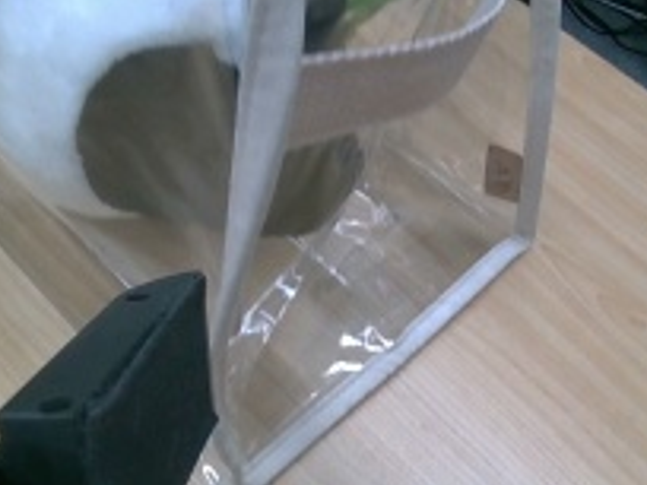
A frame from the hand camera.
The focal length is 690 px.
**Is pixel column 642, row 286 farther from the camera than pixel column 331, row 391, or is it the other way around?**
pixel column 642, row 286

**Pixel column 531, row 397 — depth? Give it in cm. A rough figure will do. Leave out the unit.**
29

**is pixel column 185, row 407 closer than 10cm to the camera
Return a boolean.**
true

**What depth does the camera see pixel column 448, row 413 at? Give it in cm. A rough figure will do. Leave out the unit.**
28

